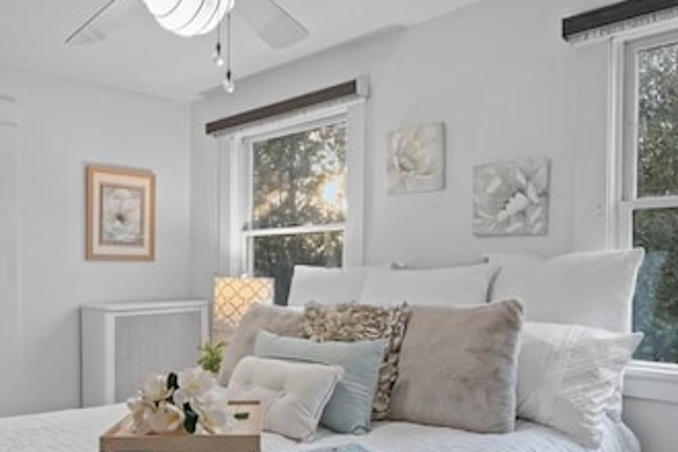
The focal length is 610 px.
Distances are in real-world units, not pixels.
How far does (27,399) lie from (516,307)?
2.81 meters

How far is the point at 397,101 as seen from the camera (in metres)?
3.13

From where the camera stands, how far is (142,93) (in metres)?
4.04

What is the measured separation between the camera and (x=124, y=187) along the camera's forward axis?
390cm

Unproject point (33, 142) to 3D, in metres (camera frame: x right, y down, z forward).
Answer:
(-1.81, -0.49, 3.49)

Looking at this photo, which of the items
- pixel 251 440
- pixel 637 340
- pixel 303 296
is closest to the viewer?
pixel 251 440

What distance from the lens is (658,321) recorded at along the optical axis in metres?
2.39

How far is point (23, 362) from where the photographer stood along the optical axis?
334 cm

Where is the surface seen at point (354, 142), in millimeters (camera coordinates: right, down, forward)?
(65, -427, 3288)

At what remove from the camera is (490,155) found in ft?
9.14

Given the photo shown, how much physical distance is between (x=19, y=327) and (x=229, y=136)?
1.76 metres

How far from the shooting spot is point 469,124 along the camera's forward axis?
2858 mm

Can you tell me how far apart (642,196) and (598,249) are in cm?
25

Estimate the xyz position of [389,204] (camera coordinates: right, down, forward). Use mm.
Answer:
(237, -98, 3120)

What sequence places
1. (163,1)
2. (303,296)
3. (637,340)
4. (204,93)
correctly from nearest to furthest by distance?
(163,1), (637,340), (303,296), (204,93)

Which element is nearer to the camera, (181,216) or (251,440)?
(251,440)

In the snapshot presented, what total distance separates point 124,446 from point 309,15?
229 centimetres

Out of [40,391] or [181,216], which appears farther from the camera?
[181,216]

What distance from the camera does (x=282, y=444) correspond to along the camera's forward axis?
171 centimetres

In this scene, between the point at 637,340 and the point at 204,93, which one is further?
the point at 204,93

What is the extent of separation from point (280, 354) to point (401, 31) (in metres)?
1.81

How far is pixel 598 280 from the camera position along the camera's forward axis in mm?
2245

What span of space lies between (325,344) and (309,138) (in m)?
1.86
